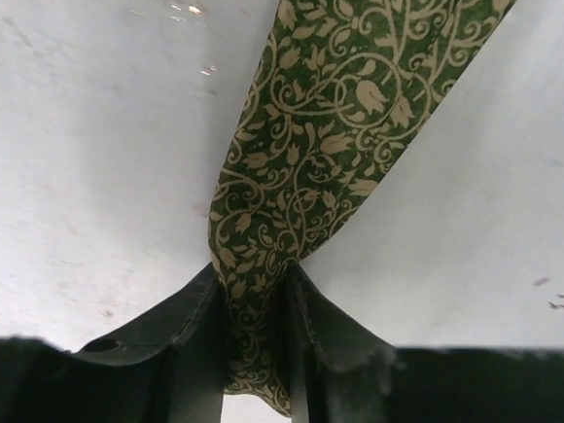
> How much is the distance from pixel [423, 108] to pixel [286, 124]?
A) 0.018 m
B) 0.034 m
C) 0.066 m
B) 0.034 m
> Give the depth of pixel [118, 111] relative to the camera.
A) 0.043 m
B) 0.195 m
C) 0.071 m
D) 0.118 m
D) 0.118 m
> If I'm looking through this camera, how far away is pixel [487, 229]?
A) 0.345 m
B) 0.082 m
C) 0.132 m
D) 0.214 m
C) 0.132 m
